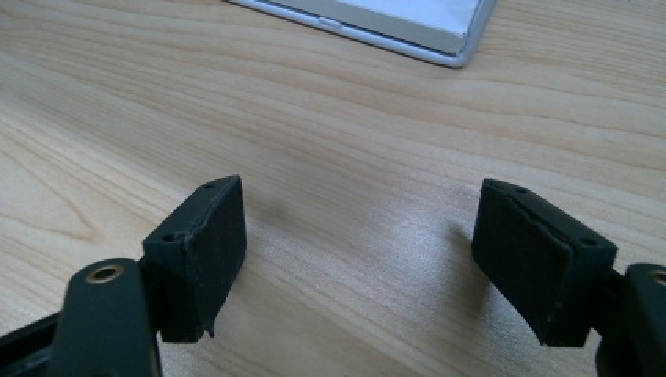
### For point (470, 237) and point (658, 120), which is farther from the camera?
Point (658, 120) is deeper.

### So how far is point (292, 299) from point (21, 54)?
My estimate is 15.5 centimetres.

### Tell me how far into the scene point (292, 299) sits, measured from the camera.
Somewhere near 9.6 centimetres.

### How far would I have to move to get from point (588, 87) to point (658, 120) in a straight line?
Roughly 2.7 centimetres.

